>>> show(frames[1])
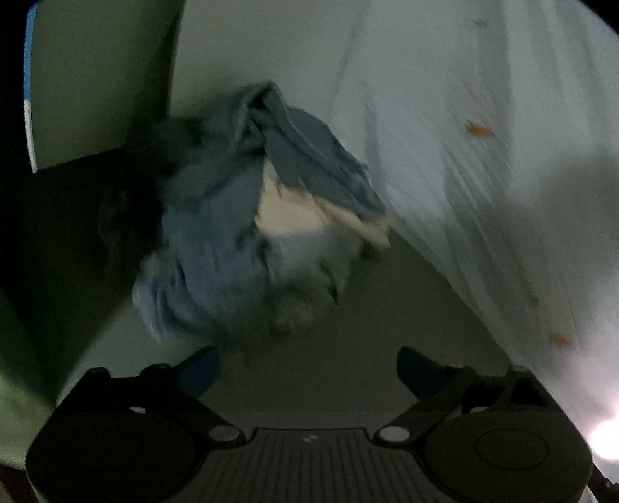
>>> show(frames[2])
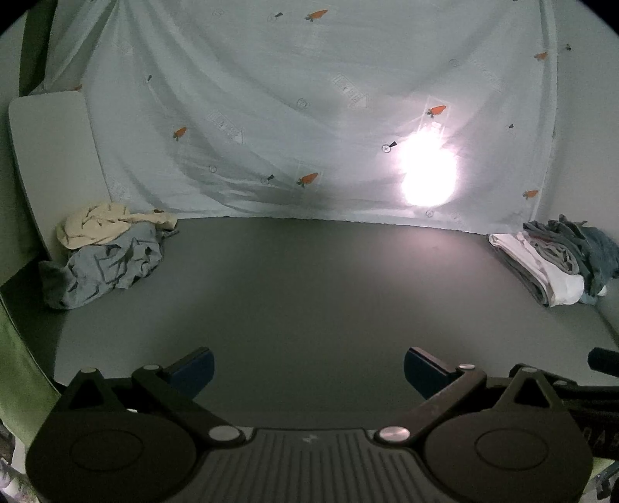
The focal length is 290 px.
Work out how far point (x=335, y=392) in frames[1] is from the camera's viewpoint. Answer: about 399 mm
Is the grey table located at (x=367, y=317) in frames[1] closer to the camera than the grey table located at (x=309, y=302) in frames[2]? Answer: yep
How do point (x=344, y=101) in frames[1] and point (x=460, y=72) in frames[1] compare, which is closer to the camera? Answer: point (x=460, y=72) in frames[1]
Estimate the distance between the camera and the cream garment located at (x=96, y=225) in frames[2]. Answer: about 621 mm
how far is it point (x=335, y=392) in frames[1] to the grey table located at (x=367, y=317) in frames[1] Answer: about 163 mm
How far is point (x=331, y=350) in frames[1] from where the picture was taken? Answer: about 443 mm
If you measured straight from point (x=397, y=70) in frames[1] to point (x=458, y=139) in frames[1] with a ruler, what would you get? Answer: about 201 mm
